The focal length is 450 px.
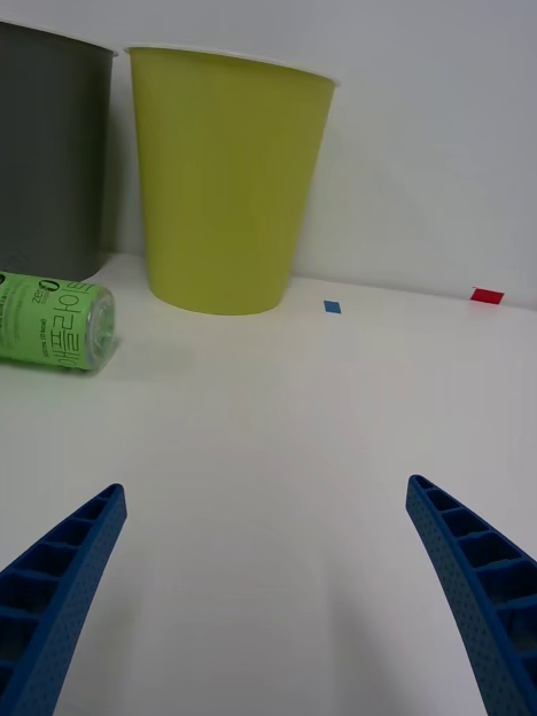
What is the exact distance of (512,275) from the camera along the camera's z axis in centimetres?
64.1

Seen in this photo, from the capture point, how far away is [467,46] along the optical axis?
1.657ft

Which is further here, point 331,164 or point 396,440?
point 331,164

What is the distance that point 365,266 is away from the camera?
633 mm

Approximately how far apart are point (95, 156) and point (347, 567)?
0.456 m

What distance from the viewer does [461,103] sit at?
533 mm

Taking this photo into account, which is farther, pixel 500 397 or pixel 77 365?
pixel 500 397

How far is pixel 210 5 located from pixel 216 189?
23.9cm

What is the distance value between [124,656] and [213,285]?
345mm

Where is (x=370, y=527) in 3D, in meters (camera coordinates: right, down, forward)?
(0.056, 0.094, 0.247)

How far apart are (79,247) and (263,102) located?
9.90 inches

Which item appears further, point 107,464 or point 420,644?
point 107,464

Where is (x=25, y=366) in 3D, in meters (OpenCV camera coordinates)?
(-0.184, 0.007, 0.338)

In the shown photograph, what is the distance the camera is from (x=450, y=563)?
11.3cm

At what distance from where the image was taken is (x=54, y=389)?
0.318 metres

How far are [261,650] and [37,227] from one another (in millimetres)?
427

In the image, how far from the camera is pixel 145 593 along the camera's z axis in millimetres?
195

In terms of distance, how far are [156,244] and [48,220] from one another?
10.8 centimetres

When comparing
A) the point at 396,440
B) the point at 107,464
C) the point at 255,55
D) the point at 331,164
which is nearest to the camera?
the point at 107,464

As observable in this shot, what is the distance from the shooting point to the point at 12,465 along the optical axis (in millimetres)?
249

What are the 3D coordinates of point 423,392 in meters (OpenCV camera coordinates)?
(0.135, 0.030, 0.390)

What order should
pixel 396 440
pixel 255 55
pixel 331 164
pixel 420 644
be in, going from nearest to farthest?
pixel 420 644 → pixel 396 440 → pixel 255 55 → pixel 331 164

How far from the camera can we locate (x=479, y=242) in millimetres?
617
